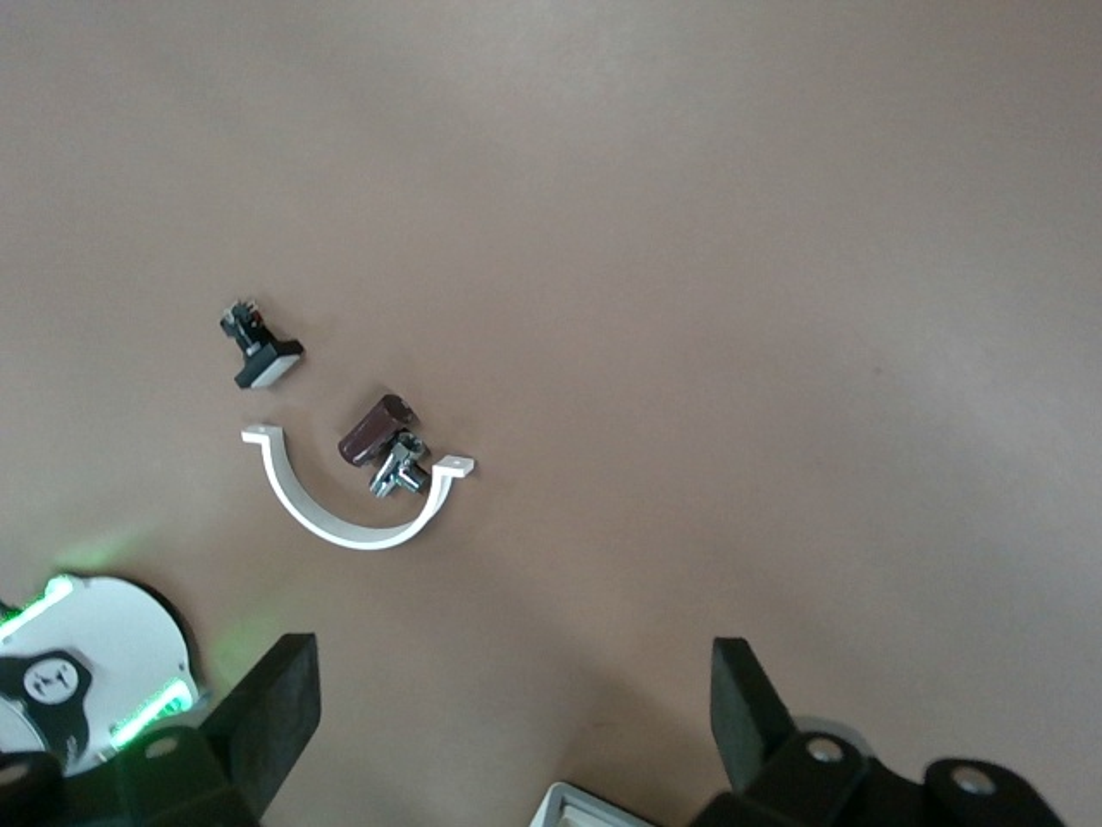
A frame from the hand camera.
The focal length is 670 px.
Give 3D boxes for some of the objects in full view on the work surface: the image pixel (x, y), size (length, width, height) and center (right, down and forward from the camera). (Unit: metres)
- white curved handle: [281, 476]; [0.198, 0.098, 0.023]; [-0.160, 0.065, 0.558] m

